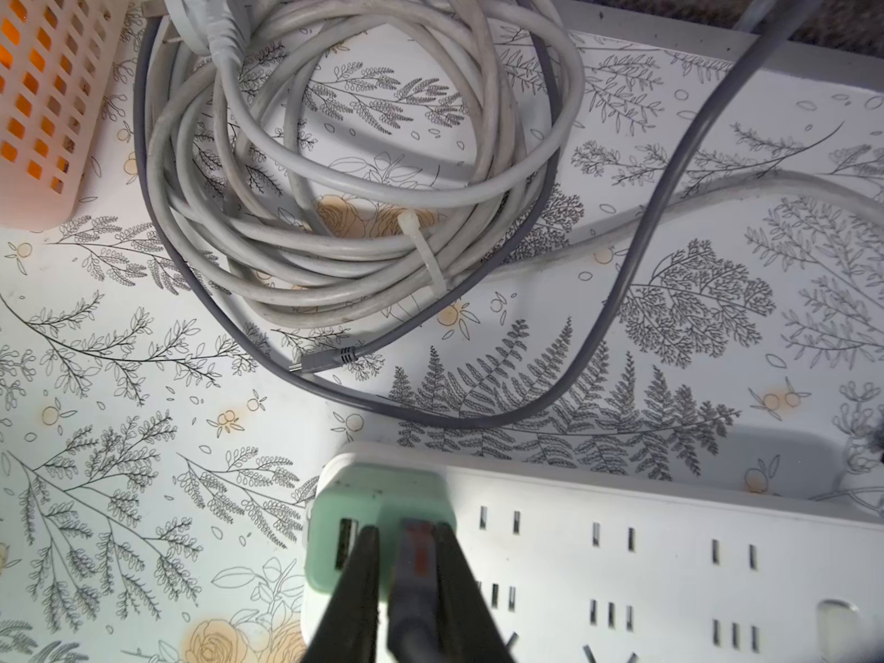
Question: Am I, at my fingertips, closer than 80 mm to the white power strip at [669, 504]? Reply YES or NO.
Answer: NO

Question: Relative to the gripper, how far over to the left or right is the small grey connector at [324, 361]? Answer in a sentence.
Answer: Compared with the fingertips, the small grey connector at [324, 361] sits off to the side by 4 cm left.

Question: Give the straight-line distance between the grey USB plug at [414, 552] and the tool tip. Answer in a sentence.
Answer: The distance from the fingertips to the grey USB plug at [414, 552] is 1 cm.

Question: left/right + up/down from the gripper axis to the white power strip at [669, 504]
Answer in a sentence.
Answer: The in-plane displacement from the gripper axis to the white power strip at [669, 504] amounts to 10 cm right and 3 cm down.

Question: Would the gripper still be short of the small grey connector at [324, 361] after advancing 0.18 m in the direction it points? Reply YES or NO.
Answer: NO

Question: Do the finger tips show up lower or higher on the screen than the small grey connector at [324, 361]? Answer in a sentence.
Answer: The finger tips are lower in the frame.

